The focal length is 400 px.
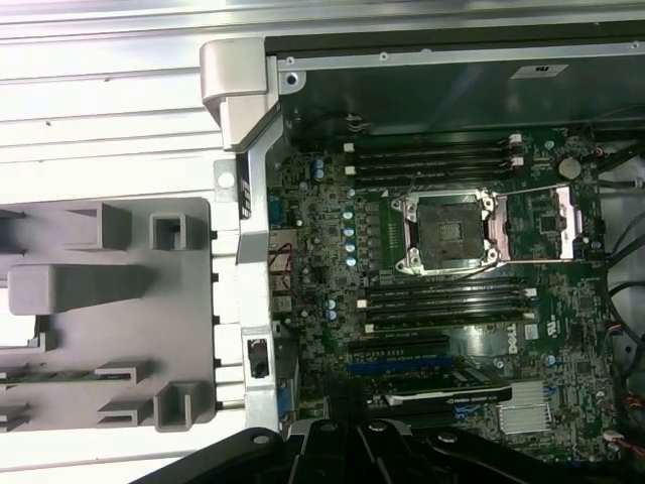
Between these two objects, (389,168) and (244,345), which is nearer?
(244,345)

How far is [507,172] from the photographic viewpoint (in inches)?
14.00

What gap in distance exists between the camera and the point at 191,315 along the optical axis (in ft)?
1.206

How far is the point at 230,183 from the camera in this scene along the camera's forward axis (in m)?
0.223

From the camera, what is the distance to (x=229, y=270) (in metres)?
0.374

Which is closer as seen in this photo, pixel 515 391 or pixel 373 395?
pixel 373 395

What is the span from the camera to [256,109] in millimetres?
212

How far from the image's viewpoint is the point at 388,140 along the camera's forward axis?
0.362 metres

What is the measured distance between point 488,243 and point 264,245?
23.0 cm

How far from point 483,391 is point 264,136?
0.758 ft

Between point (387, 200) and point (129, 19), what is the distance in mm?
305

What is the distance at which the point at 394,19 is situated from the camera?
39.0 cm

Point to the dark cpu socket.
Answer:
(446, 234)

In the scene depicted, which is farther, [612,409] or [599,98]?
[612,409]

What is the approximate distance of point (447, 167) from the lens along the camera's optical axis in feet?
1.182

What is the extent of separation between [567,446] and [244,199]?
0.362 m

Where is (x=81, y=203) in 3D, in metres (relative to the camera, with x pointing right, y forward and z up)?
(-0.202, 0.334, 0.038)

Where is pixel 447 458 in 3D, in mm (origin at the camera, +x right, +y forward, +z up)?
(33, 101, -54)
